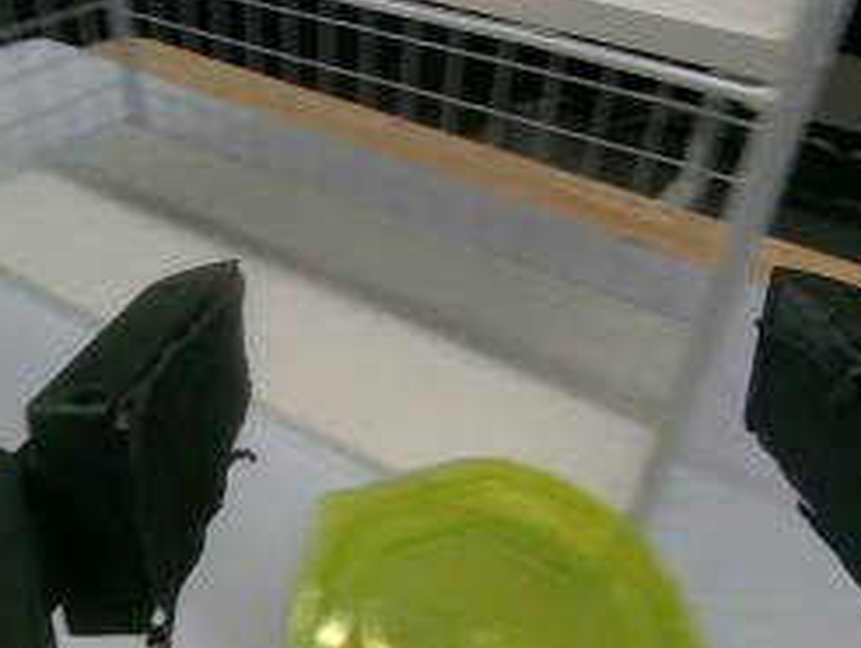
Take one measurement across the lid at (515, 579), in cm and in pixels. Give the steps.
True span ≈ 10.3 cm
Edges: (295, 579), (670, 579)
Span in the image = 670 - 295 = 375 px
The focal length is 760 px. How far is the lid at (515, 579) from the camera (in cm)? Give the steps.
Distance = focal length * true span / span in the image = 760 * 10.3 / 375 = 20.9 cm
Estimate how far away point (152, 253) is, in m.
0.402
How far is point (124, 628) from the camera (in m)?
0.073
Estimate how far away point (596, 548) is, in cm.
21.7
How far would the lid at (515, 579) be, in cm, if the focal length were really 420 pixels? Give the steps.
Distance = focal length * true span / span in the image = 420 * 10.3 / 375 = 11.5 cm
